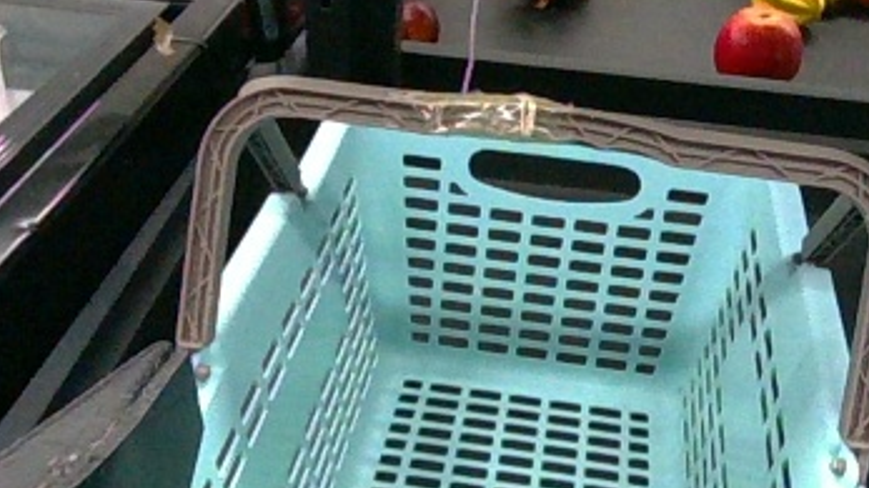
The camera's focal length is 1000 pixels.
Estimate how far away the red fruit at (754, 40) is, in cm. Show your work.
Real span ≈ 9.3 cm
Endpoints: (718, 37), (802, 45)
Span in the image = √((802 − 718)² + (45 − 37)²) = 84 px
Distance = focal length × real span / span in the image = 1000 × 9.3 / 84 = 110.7 cm
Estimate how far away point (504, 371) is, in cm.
70.3
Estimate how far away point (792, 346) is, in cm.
48.1
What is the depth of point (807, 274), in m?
0.50
